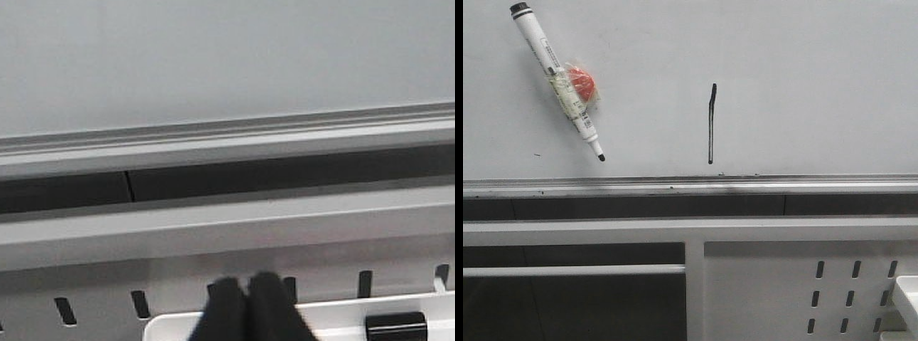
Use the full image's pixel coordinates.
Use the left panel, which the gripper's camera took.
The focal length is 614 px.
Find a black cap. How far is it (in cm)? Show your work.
Position in the image: (397, 330)
Edge pixels: (365, 328), (429, 328)
Span in the image = 429 − 365 = 64 px
True span ≈ 3.7 cm
Distance = focal length × true span / span in the image = 614 × 3.7 / 64 = 35.5 cm
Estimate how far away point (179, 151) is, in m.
0.319
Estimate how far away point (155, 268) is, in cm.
35.0
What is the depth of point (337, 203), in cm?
33.0
